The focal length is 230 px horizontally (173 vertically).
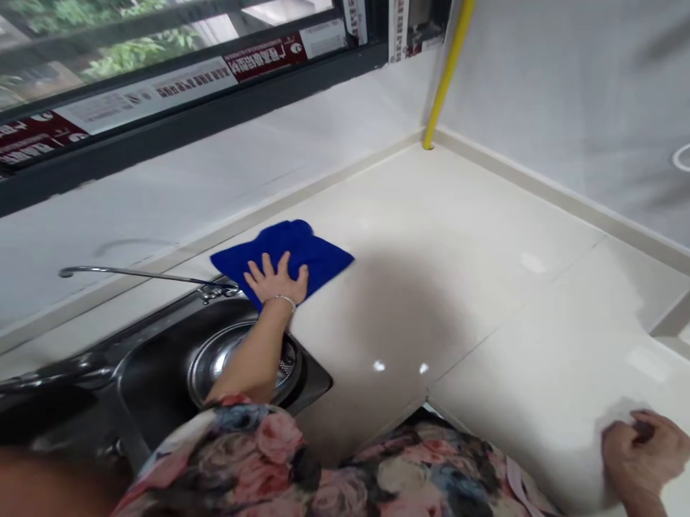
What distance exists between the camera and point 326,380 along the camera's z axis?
440 mm

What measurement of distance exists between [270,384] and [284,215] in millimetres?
437

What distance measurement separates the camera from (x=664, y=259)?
40.4 cm

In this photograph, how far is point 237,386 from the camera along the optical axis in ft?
1.079

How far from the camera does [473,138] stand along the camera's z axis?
53.2 centimetres

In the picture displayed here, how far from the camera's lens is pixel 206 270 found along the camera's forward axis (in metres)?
0.573

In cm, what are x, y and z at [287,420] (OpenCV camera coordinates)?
(-5.9, 22.9, 26.5)

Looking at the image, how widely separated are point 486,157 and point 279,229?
563 mm

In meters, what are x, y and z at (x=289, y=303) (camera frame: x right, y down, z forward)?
(-0.098, 0.111, 0.459)

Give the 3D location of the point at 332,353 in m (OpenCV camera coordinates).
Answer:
(-0.019, 0.228, 0.434)

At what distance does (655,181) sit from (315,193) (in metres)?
0.682

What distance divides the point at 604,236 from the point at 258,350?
2.473ft

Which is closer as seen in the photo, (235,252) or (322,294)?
(322,294)

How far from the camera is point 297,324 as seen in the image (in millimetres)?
472

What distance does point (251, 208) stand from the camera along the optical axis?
558mm

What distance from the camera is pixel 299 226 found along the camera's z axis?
57.0cm

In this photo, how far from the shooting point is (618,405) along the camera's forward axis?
0.317 m

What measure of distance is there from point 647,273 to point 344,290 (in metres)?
0.648

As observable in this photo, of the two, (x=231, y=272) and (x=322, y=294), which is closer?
(x=322, y=294)

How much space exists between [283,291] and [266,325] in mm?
89
